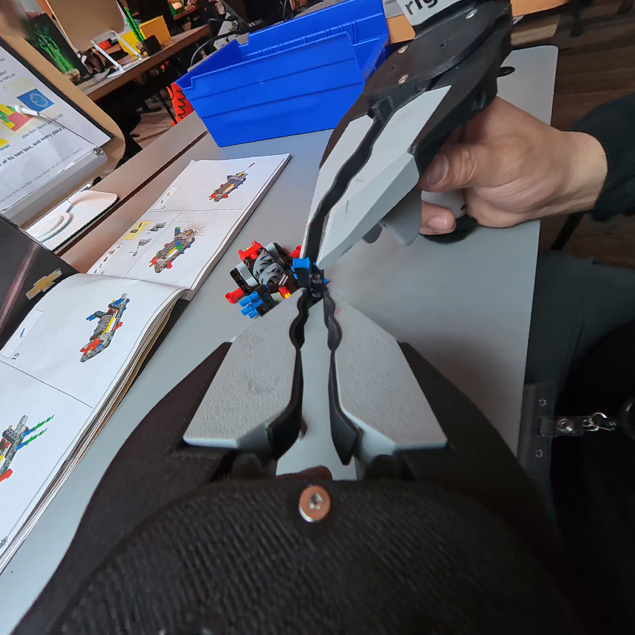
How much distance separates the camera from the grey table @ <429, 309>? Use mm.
195mm

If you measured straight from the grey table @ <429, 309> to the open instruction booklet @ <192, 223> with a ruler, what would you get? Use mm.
308mm

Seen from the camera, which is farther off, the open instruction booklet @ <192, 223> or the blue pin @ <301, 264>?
the open instruction booklet

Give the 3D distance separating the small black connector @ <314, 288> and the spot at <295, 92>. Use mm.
387mm

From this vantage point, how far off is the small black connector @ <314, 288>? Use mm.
142mm

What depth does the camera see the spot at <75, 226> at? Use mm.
449mm

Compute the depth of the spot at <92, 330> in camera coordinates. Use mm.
271mm

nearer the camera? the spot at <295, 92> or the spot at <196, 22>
the spot at <295, 92>

